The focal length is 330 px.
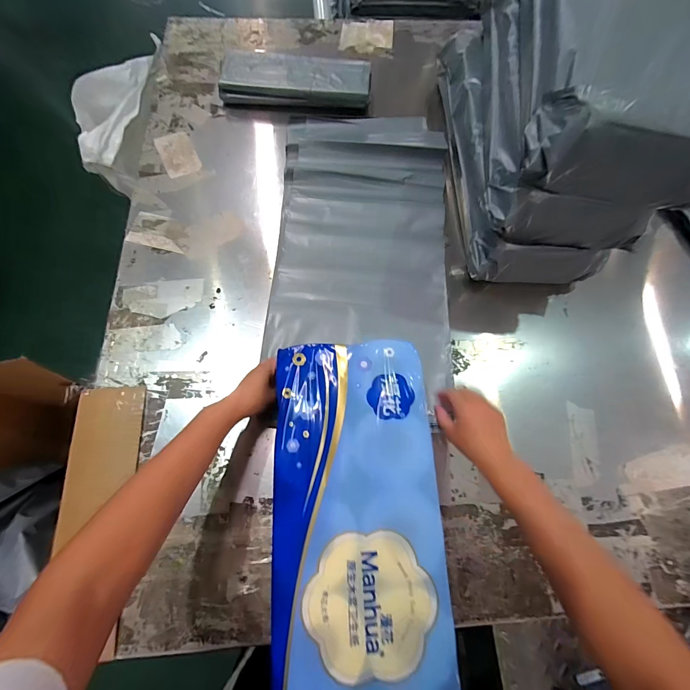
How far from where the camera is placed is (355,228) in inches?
27.48

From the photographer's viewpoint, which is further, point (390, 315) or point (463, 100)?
point (463, 100)

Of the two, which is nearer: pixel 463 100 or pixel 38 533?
pixel 38 533

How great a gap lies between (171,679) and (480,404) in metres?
1.311

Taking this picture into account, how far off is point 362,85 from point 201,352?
71.1 cm

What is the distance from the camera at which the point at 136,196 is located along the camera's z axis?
28.11 inches

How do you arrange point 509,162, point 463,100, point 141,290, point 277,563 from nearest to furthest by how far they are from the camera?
point 277,563, point 509,162, point 141,290, point 463,100

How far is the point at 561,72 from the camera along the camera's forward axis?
0.406 meters

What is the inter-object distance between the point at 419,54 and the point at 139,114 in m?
0.781

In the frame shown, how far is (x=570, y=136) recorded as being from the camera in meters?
0.391

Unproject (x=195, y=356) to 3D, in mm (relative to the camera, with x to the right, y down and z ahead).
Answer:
(-263, 20, 585)

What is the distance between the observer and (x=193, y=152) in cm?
76.3

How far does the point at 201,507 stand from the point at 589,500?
610 millimetres

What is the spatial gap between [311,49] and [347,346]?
36.31 inches

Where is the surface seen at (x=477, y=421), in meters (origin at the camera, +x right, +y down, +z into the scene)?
(0.176, 0.102, 0.440)

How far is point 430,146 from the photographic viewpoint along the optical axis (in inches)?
30.72

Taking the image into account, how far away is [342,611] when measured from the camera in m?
0.375

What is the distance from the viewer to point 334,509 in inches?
16.17

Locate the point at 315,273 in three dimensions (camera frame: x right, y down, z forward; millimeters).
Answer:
(-57, -140, 648)

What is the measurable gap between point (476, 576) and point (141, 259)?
2.621 ft

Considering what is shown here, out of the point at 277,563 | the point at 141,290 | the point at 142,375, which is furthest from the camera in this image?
the point at 141,290

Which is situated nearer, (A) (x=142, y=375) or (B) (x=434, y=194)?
(A) (x=142, y=375)

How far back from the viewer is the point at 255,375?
488 millimetres
